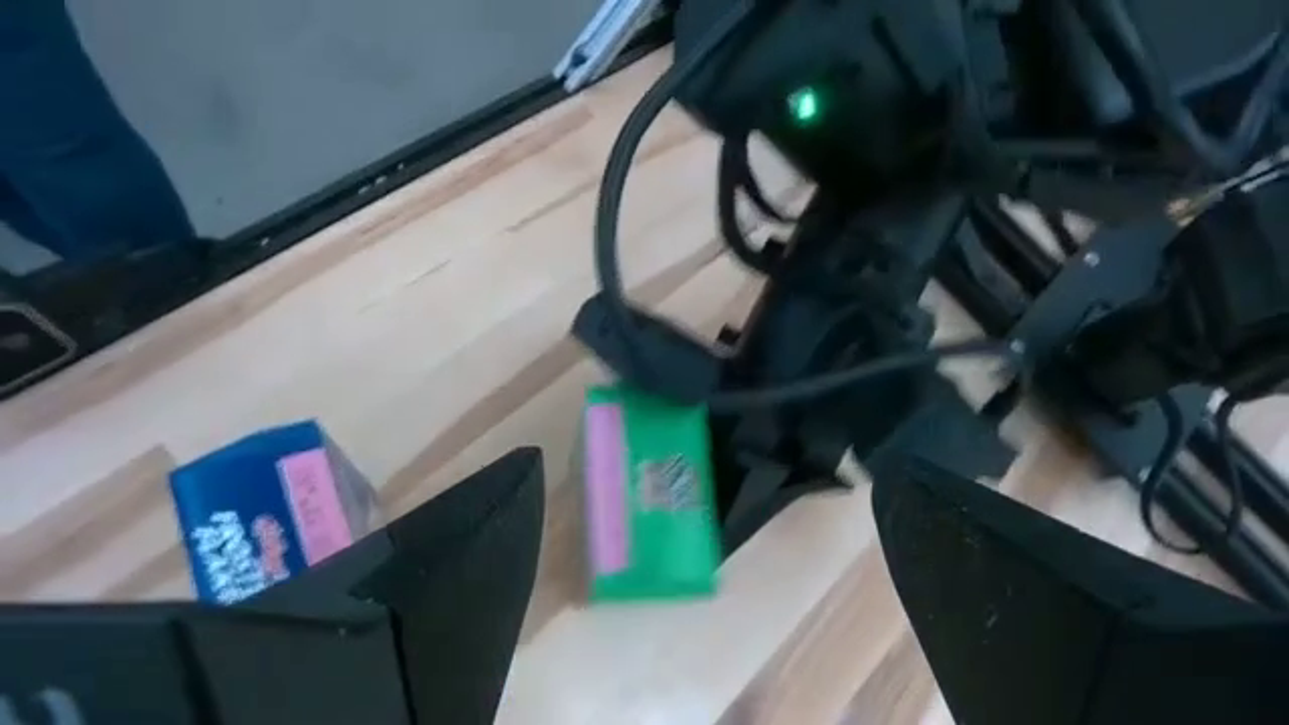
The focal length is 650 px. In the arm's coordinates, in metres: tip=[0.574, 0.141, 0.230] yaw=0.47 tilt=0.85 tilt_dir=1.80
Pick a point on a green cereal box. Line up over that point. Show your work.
Green cereal box: at (653, 496)
Spot straight below the gripper: (598, 565)
Offset right in the image: about 0.016 m
Offset up in the image: about 0.021 m
Image right, in the arm's axes = (cos(yaw), sin(yaw)) = (cos(0.47), sin(0.47)) = (0.892, 0.453)
Image up, in the arm's axes = (-sin(yaw), cos(yaw)) = (-0.453, 0.892)
Move = offset right * image right + offset up * image up = 0.016 * (0.892, 0.453) + 0.021 * (-0.453, 0.892) = (0.005, 0.026) m
New position = tip + move = (0.574, 0.141) + (0.005, 0.026) = (0.579, 0.167) m
Distance to move = sqrt(0.005^2 + 0.026^2) = 0.026 m
Lined up before the move (within 0.02 m)? 0.026 >= 0.02, so no
